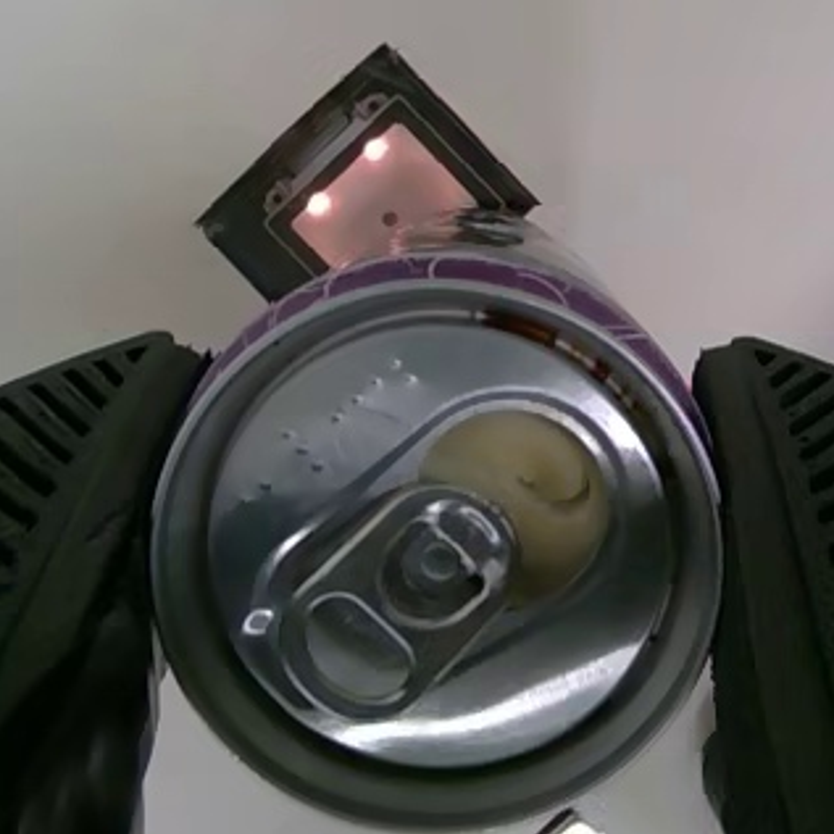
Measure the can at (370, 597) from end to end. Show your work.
Actual size ≈ 5.8 cm
Endpoints: (213, 729), (662, 355)
Size in pixels = √((662 − 213)² + (729 − 355)²) = 584 px
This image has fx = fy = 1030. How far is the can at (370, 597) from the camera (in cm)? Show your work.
Distance from the camera = focal length × actual size / size in pixels = 1030 × 5.8 / 584 = 10.2 cm
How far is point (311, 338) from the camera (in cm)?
10.3
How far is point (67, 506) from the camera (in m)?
0.092
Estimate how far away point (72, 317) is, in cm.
27.3
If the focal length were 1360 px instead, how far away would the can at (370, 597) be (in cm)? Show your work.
Distance from the camera = focal length × actual size / size in pixels = 1360 × 5.8 / 584 = 13.5 cm
